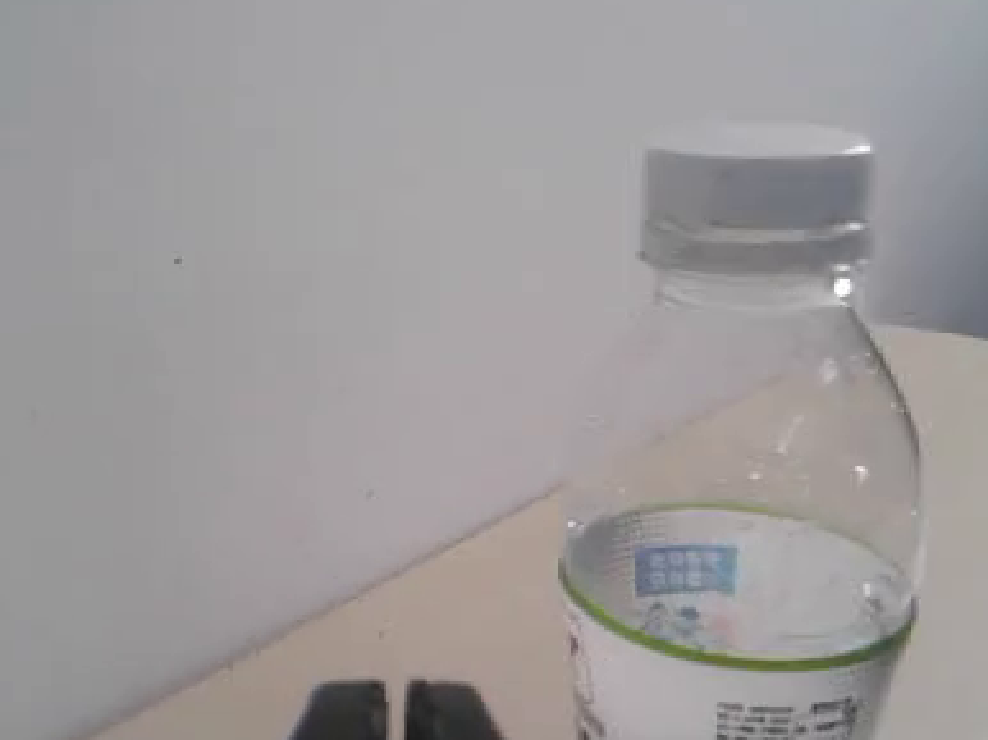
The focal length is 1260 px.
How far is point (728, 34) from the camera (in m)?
0.68
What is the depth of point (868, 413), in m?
0.23
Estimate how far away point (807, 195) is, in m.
0.22
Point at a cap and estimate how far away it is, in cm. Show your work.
Position in the image: (738, 195)
Opposite edges: (646, 197), (866, 197)
Span in pixels = 866 - 646 = 220 px
True span: about 3.8 cm
Distance from the camera = focal length * true span / span in pixels = 1260 * 3.8 / 220 = 21.8 cm
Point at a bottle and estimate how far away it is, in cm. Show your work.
Position in the image: (743, 528)
Opposite edges: (562, 563), (915, 607)
Span in pixels = sqrt((915 - 562)^2 + (607 - 563)^2) = 356 px
True span: about 6.6 cm
Distance from the camera = focal length * true span / span in pixels = 1260 * 6.6 / 356 = 23.4 cm
